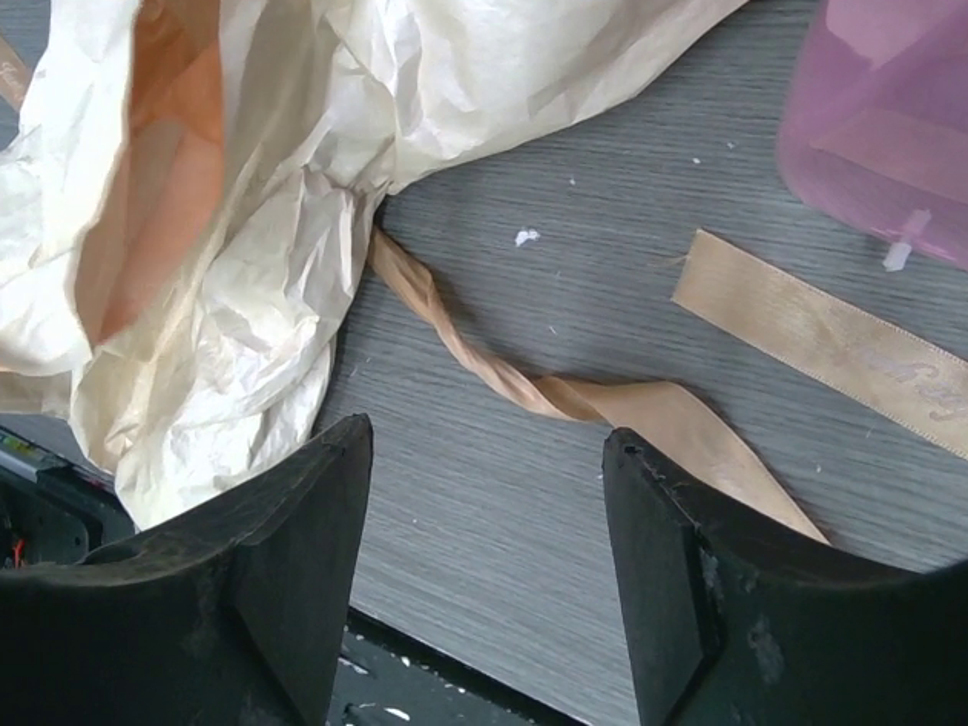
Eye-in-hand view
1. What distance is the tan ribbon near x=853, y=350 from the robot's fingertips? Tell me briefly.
Right now, the tan ribbon near x=853, y=350 is 133 mm from the gripper tips.
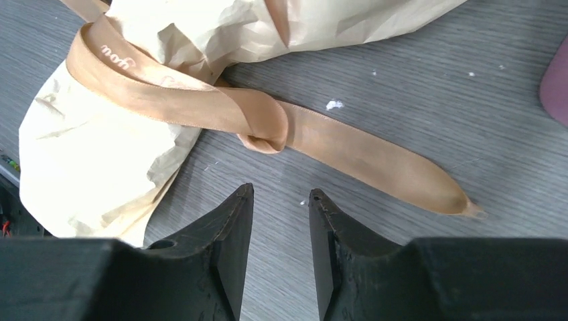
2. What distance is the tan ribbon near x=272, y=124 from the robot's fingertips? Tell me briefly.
Right now, the tan ribbon near x=272, y=124 is 42 mm from the gripper tips.
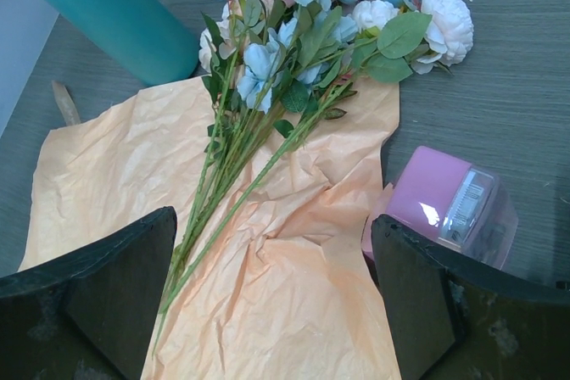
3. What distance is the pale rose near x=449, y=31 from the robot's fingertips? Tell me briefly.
Right now, the pale rose near x=449, y=31 is 289 mm from the gripper tips.
